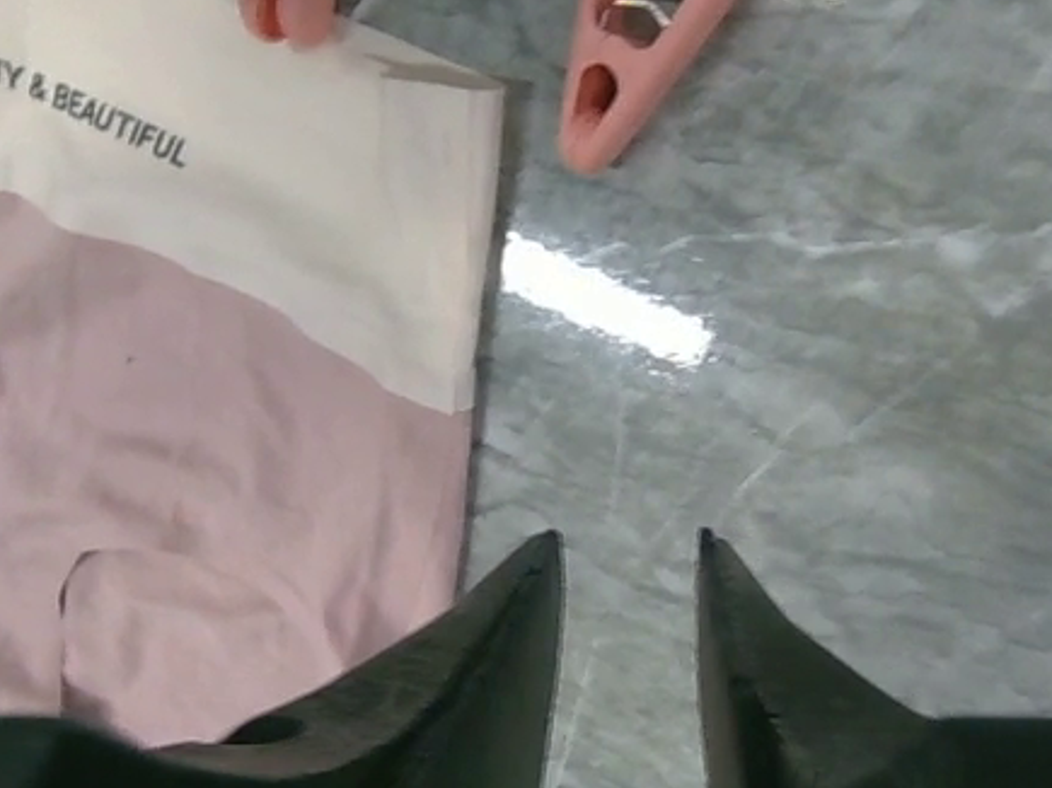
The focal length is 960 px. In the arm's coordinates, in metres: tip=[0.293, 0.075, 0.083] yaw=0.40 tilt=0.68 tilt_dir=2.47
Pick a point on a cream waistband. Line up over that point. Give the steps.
Cream waistband: pixel (180, 201)
Spot straight below the gripper: (759, 434)
Error right in the image ≈ -0.158 m
Error up in the image ≈ 0.050 m
Image right, in the arm's axes = (cos(yaw), sin(yaw)) = (cos(0.40), sin(0.40)) = (0.921, 0.389)
Image up, in the arm's axes = (-sin(yaw), cos(yaw)) = (-0.389, 0.921)
Move = error right · image right + error up · image up = -0.158 · (0.921, 0.389) + 0.050 · (-0.389, 0.921) = (-0.165, -0.015) m
New position = tip + move = (0.293, 0.075) + (-0.165, -0.015) = (0.128, 0.060) m
Length of the move = √((-0.165)² + (-0.015)²) = 0.166 m
Lined up already (within 0.02 m)? 0.166 ≥ 0.02, so no
